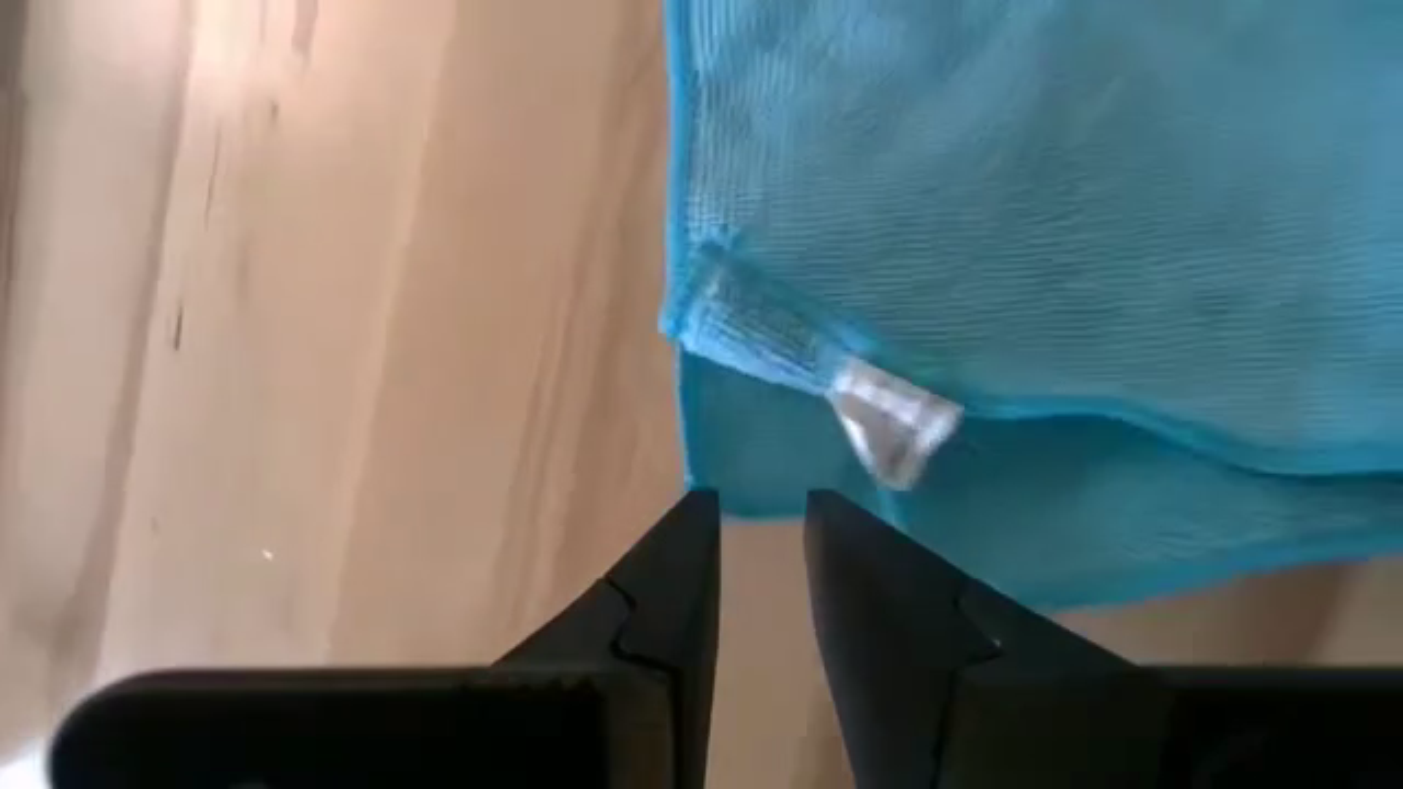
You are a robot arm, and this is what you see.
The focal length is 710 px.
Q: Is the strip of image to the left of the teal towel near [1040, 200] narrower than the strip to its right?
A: no
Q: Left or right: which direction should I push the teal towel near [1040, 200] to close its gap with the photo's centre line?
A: left
